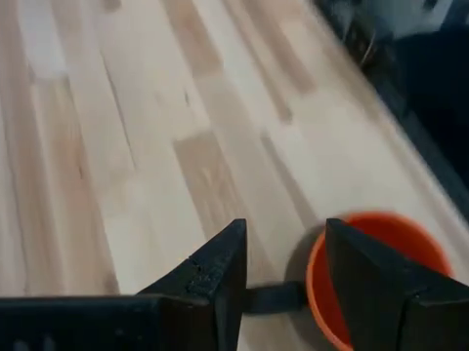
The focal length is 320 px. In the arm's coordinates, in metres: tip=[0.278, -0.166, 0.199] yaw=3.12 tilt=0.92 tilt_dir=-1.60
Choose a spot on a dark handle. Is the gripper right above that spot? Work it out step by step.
Dark handle: pixel (272, 296)
Spot straight below the gripper: (270, 321)
Gap right in the picture ≈ 0.003 m
Gap up in the picture ≈ 0.019 m
Picture right, in the arm's axes = (cos(yaw), sin(yaw)) = (cos(3.12), sin(3.12)) = (-1.000, 0.022)
Picture up, in the arm's axes = (-sin(yaw), cos(yaw)) = (-0.022, -1.000)
Move = gap right × picture right + gap up × picture up = 0.003 × (-1.000, 0.022) + 0.019 × (-0.022, -1.000) = (-0.003, -0.019) m
Goal = tip + move = (0.278, -0.166) + (-0.003, -0.019) = (0.275, -0.185) m
Length of the move = √((-0.003)² + (-0.019)²) = 0.019 m
Lined up (within 0.02 m)? 0.019 < 0.02, so yes
